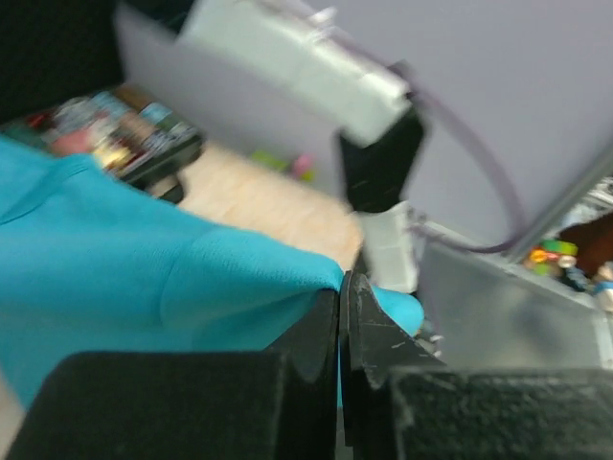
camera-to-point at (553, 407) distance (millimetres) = 30
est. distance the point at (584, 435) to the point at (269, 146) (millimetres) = 904
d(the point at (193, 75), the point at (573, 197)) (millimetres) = 780
